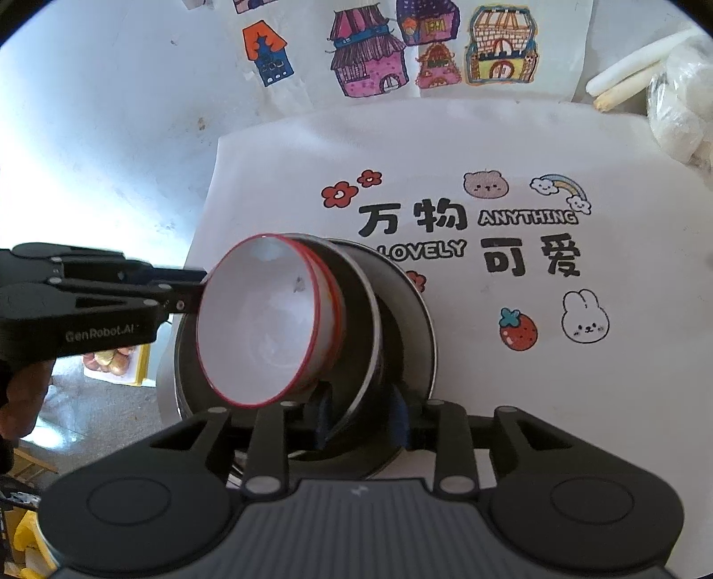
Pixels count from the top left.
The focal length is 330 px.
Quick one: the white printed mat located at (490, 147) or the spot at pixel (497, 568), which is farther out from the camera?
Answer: The white printed mat located at (490, 147).
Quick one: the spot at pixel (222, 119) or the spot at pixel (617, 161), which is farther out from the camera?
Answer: The spot at pixel (222, 119).
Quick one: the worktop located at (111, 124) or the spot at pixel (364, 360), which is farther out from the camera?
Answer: The worktop located at (111, 124).
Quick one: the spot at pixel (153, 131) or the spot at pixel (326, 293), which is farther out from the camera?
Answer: The spot at pixel (153, 131).
